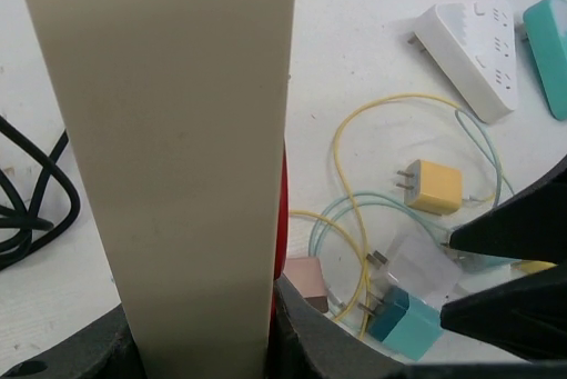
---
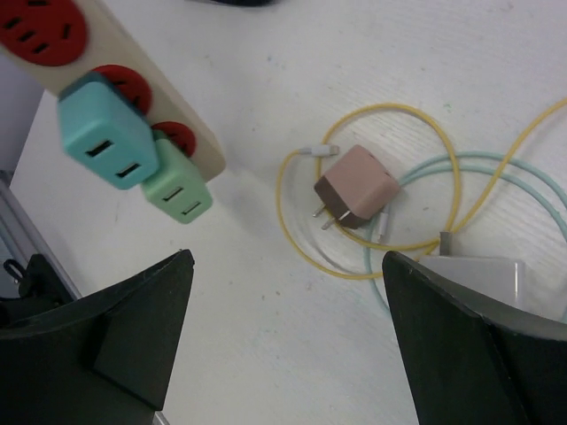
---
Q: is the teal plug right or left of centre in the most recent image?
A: Left.
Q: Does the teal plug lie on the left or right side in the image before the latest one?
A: Right.
